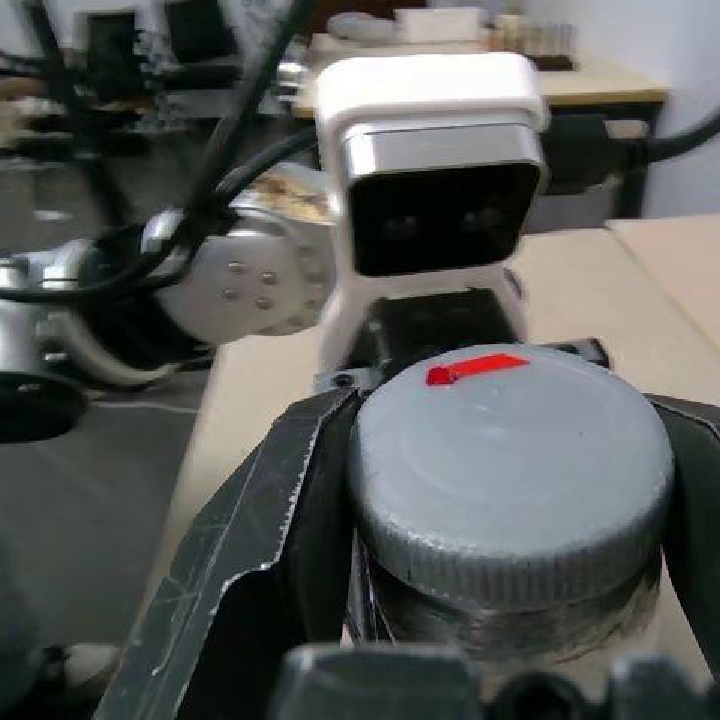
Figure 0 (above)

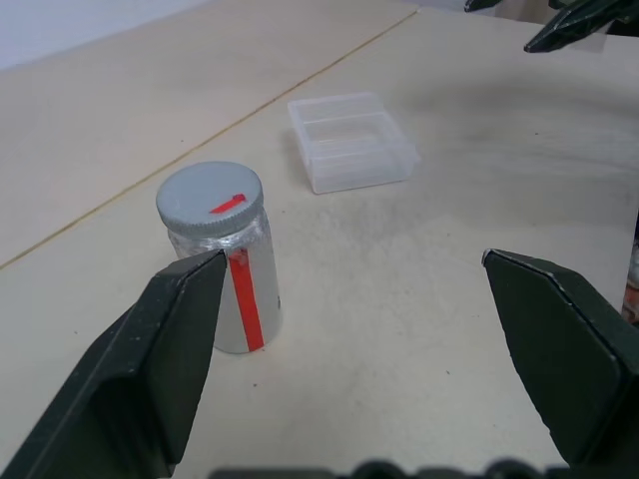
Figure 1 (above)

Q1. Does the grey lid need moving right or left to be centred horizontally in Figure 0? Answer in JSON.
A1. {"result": "left"}

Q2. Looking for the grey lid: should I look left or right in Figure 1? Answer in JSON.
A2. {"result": "left"}

